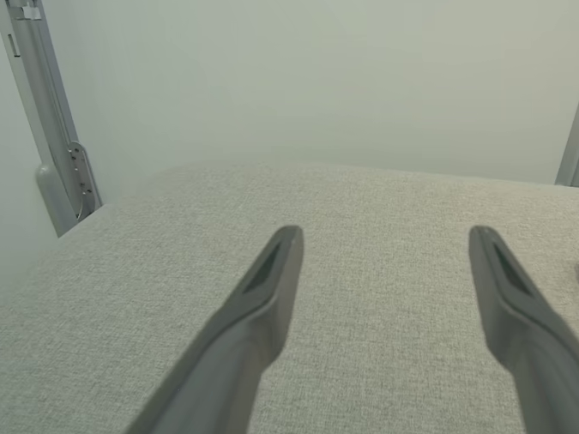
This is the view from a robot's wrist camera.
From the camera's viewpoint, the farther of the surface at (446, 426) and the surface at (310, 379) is the surface at (310, 379).
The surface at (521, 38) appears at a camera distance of sixty-three centimetres.
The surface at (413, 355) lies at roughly twenty-five centimetres from the camera.
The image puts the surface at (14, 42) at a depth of seventy-three centimetres.
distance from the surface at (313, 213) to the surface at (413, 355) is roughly eighteen centimetres
